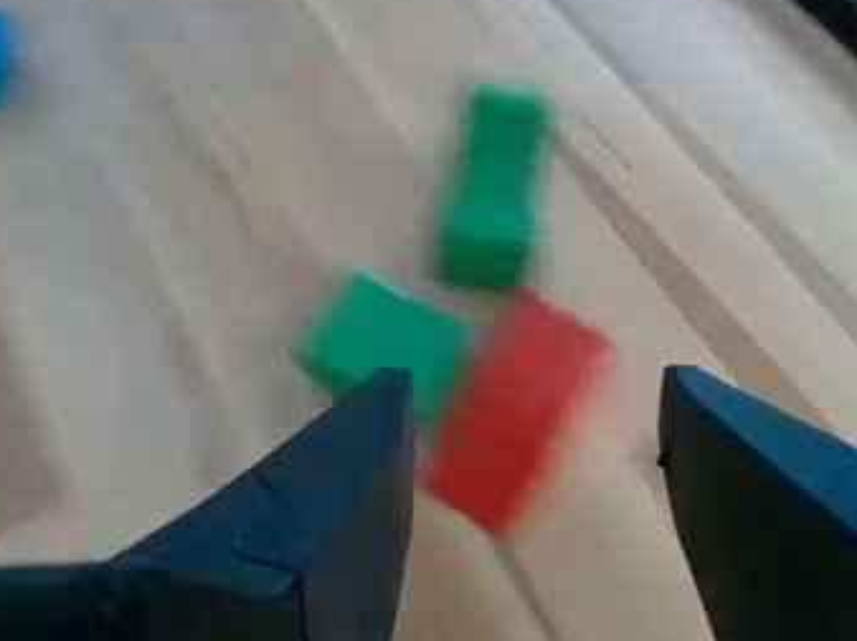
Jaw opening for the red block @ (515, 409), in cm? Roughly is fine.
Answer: ~3cm
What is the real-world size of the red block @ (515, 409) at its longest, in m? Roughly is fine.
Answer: ~0.06m
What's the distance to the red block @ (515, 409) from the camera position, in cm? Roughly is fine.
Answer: ~22cm
